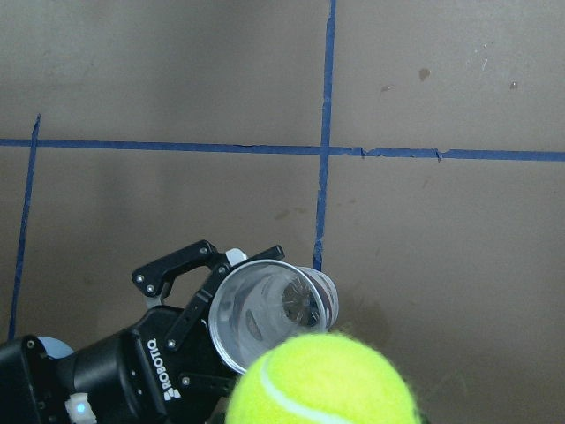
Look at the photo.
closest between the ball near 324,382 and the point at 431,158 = The ball near 324,382.
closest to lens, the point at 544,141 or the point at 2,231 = The point at 544,141.
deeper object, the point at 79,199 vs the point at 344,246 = The point at 79,199.
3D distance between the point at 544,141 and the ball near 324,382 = 16.2 in.
